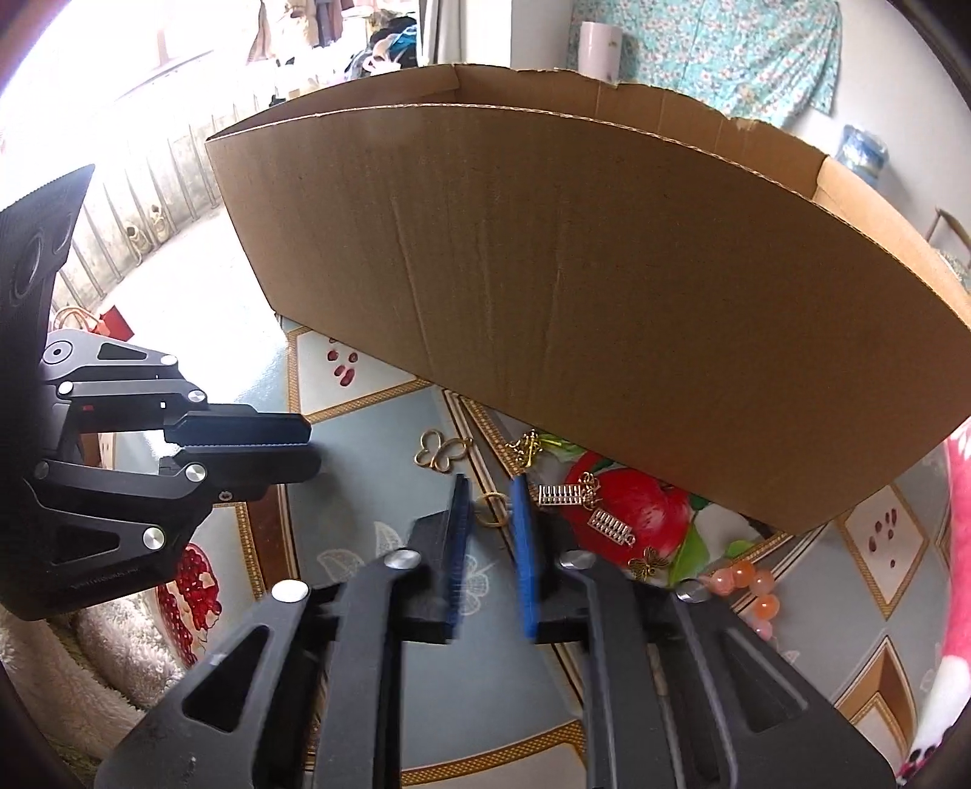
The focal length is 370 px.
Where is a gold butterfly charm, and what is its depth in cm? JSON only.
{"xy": [645, 568], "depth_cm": 11.3}
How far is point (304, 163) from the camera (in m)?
0.087
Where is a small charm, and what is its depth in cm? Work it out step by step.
Pixel: (581, 494)
Edge pixels: (537, 487), (597, 492)
Apparent size = sqrt((597 - 537)**2 + (492 - 487)**2) = 60 px
Physical size ~ 2.2 cm
Distance = focal length * physical size / apparent size = 370 * 2.2 / 60 = 13.6 cm
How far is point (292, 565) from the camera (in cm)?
11.1
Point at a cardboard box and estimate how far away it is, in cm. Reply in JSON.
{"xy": [578, 253], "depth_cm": 7.6}
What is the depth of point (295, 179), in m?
0.095
